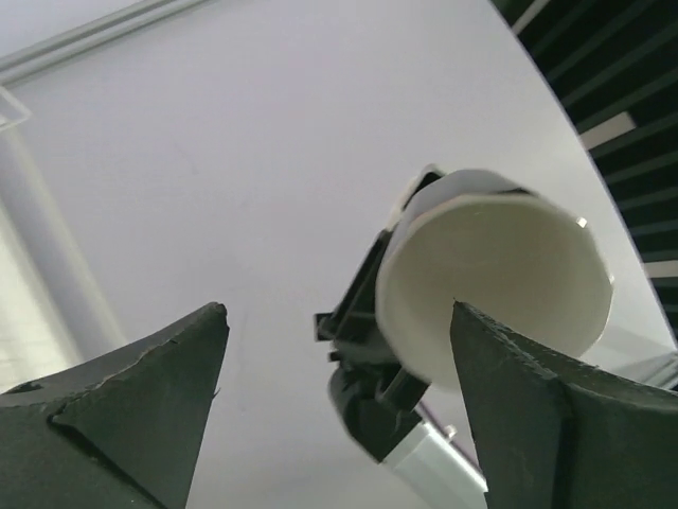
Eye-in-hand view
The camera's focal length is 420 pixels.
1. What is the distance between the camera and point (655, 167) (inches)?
67 in
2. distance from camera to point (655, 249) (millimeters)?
1903 mm
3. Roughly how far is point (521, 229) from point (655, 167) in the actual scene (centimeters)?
198 cm
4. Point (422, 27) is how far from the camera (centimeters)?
77 cm
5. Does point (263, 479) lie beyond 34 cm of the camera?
yes
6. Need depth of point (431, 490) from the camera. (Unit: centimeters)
39 cm
